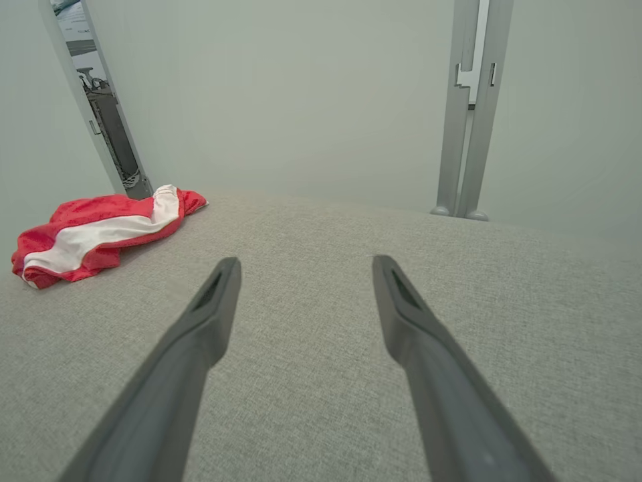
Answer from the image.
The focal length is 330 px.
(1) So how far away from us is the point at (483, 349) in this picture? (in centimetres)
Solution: About 22 centimetres
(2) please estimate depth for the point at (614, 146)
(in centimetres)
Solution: About 53 centimetres
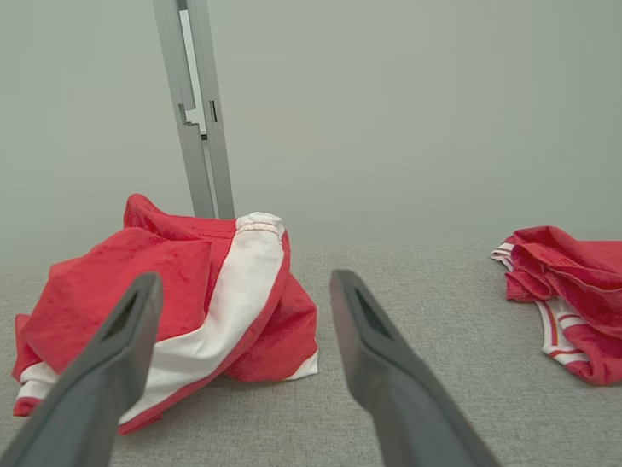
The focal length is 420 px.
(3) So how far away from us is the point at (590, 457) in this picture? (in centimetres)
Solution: About 24 centimetres
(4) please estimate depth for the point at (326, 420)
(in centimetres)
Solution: About 25 centimetres
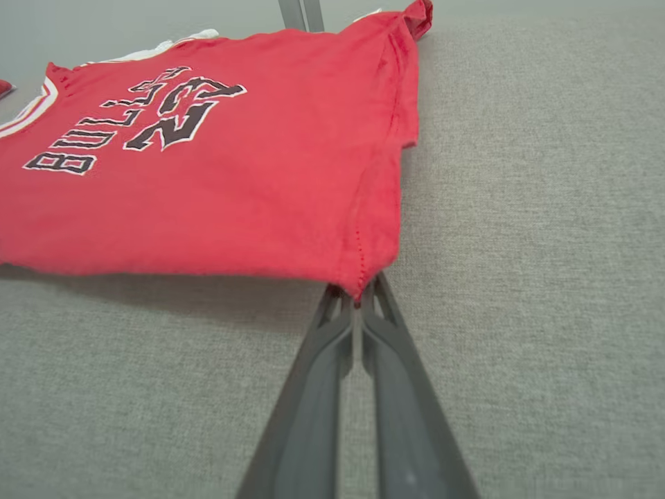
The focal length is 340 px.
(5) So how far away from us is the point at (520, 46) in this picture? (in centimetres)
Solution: About 27 centimetres
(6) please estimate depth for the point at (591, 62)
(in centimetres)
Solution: About 24 centimetres
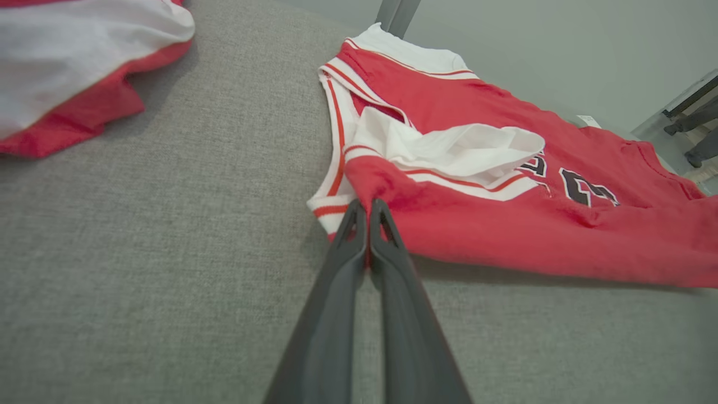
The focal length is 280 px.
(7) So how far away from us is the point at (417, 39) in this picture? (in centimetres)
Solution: About 64 centimetres
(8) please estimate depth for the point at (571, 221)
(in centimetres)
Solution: About 21 centimetres
